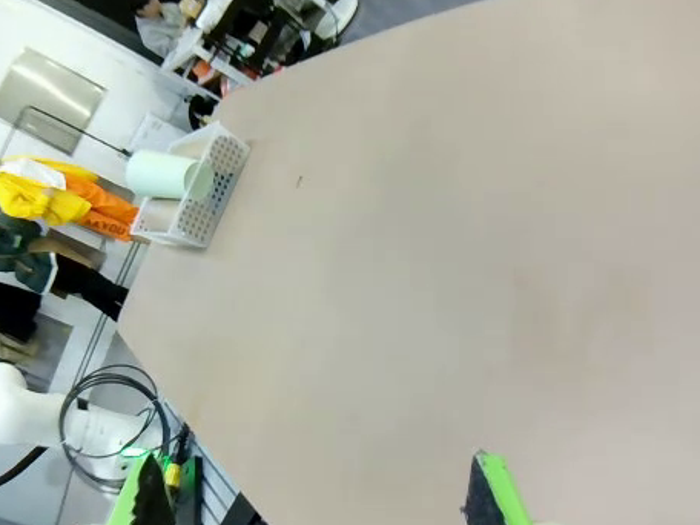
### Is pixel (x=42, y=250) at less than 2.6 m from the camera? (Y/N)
N.

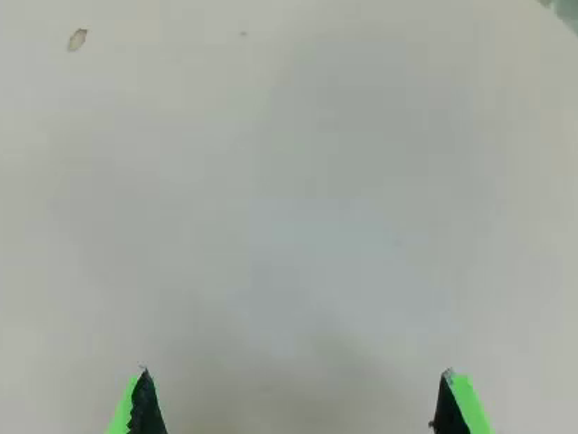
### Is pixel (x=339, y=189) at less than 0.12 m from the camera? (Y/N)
N.

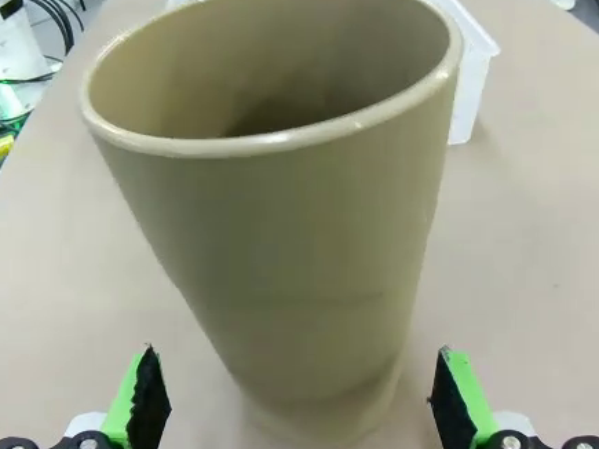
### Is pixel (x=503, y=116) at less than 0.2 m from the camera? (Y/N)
N.

